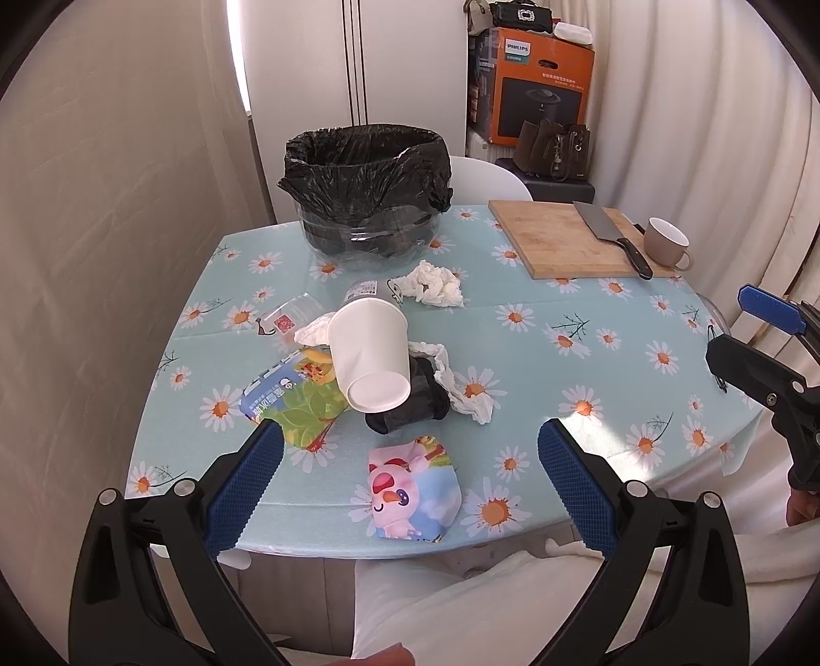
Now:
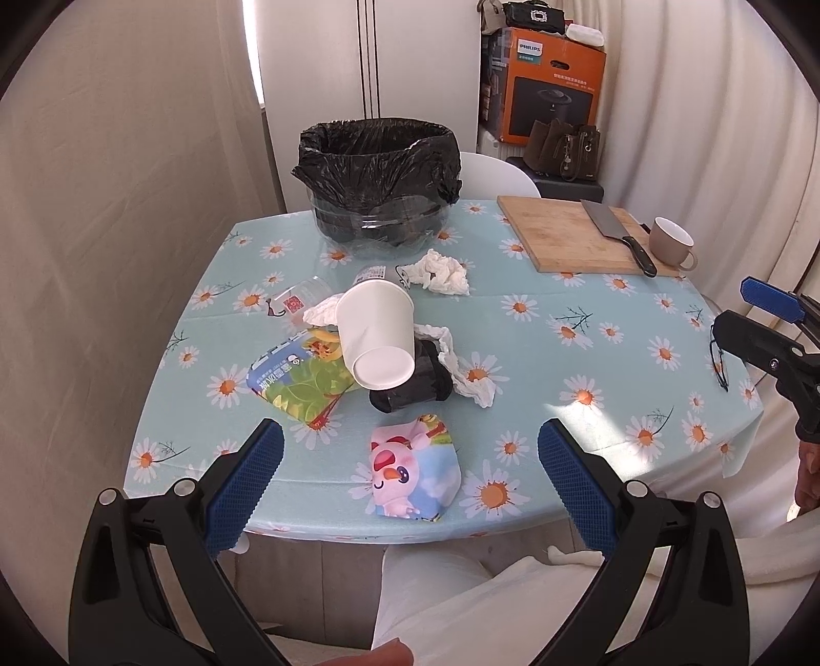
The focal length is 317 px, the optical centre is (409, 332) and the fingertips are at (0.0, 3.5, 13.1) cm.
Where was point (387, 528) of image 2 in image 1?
[389, 549]
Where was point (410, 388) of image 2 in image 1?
[407, 408]
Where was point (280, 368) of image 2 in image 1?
[272, 392]
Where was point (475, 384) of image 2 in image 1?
[472, 400]
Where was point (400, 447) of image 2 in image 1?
[399, 469]
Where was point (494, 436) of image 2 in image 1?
[493, 452]
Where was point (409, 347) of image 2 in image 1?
[404, 369]
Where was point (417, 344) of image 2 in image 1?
[412, 363]
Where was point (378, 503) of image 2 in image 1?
[379, 526]
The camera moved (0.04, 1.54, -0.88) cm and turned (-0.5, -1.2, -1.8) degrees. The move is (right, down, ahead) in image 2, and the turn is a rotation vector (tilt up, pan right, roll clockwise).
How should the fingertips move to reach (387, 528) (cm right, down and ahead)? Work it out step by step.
Match in image 1: (389, 549)
Lens distortion: too large to triangulate
Depth by eye ≈ 24.7 cm
Right of the camera ≈ -2.0 cm
Down from the camera ≈ 17.8 cm
From the fingertips = (right, down, depth) - fingertips = (-2.0, 17.8, 24.7) - (0.0, 3.5, 13.1) = (-2.0, 14.3, 11.6) cm
Between the fingers? no
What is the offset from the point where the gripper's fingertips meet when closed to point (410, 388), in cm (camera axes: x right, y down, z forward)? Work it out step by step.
Match in image 1: (407, 408)
Lens distortion: too large to triangulate
Depth by eye ≈ 29.3 cm
Right of the camera = (x - centre x) × depth / focal length = (410 - 409) × 29.3 / 317 = 0.1 cm
Down from the camera = (y - centre y) × depth / focal length = (388 - 332) × 29.3 / 317 = 5.2 cm
From the fingertips = (right, down, depth) - fingertips = (0.1, 5.2, 29.3) - (0.0, 3.5, 13.1) = (0.1, 1.7, 16.2) cm
Between the fingers? no
